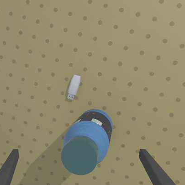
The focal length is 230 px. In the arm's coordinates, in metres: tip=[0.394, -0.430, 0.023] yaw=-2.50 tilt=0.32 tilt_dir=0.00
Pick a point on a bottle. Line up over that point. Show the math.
Bottle: at (86, 142)
Spot straight below the gripper: (83, 144)
Offset right in the picture ≈ 0.003 m
Offset up in the picture ≈ 0.002 m
Picture right, in the arm's axes = (cos(yaw), sin(yaw)) = (cos(-2.50), sin(-2.50)) = (-0.801, -0.598)
Picture up, in the arm's axes = (-sin(yaw), cos(yaw)) = (0.598, -0.801)
Move = offset right × picture right + offset up × picture up = 0.003 × (-0.801, -0.598) + 0.002 × (0.598, -0.801) = (-0.001, -0.003) m
Goal = tip + move = (0.394, -0.430) + (-0.001, -0.003) = (0.393, -0.433) m
Length of the move = √((-0.001)² + (-0.003)²) = 0.003 m
Lined up before moving (within 0.02 m)? 0.003 < 0.02, so yes
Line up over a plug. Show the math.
Plug: at (73, 86)
Spot straight below the gripper: (83, 144)
Offset right in the picture ≈ -0.029 m
Offset up in the picture ≈ 0.035 m
Picture right, in the arm's axes = (cos(yaw), sin(yaw)) = (cos(-2.50), sin(-2.50)) = (-0.801, -0.598)
Picture up, in the arm's axes = (-sin(yaw), cos(yaw)) = (0.598, -0.801)
Move = offset right × picture right + offset up × picture up = -0.029 × (-0.801, -0.598) + 0.035 × (0.598, -0.801) = (0.044, -0.011) m
Goal = tip + move = (0.394, -0.430) + (0.044, -0.011) = (0.438, -0.441) m
Length of the move = √(0.044² + (-0.011)²) = 0.045 m
Lined up before moving (within 0.02 m)? 0.045 ≥ 0.02, so no
